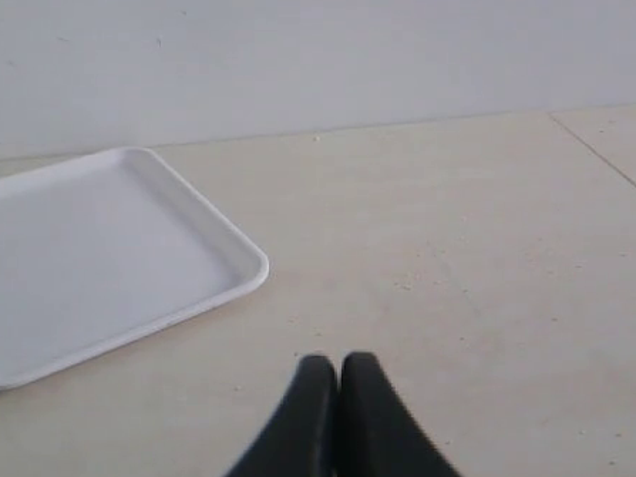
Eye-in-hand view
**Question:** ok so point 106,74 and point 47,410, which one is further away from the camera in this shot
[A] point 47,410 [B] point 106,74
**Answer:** B

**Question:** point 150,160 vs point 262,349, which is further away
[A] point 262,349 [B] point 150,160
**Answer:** B

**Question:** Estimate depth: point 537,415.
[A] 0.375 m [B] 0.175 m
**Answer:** A

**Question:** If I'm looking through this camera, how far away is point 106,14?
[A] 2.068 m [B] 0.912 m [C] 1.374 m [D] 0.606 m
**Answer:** D

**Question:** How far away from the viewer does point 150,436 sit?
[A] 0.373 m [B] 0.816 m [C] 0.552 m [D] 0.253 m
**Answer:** A

